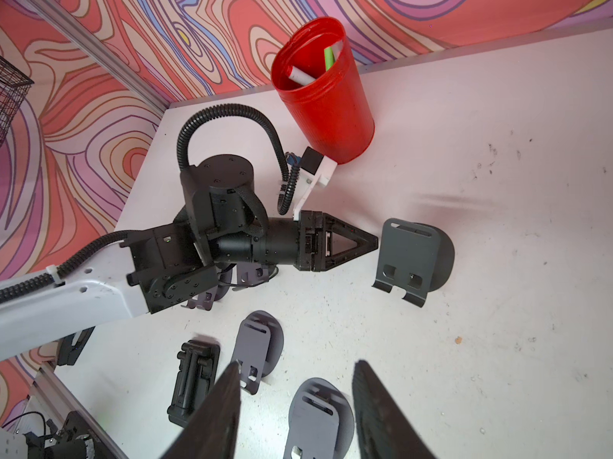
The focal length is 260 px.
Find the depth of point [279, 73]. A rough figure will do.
It's 0.35 metres away.
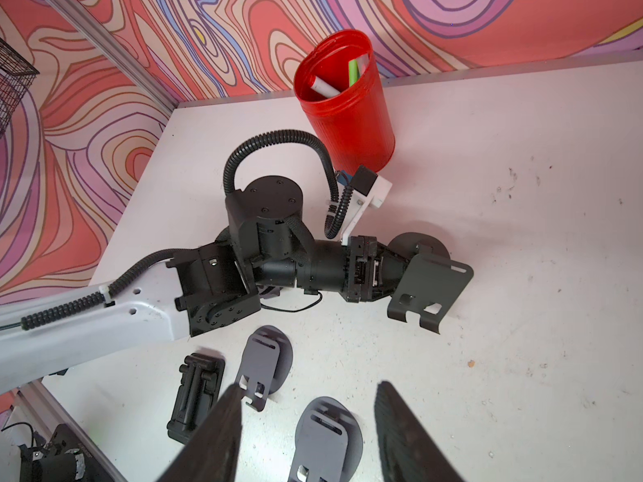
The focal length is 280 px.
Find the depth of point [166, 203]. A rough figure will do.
It's 0.63 metres away.
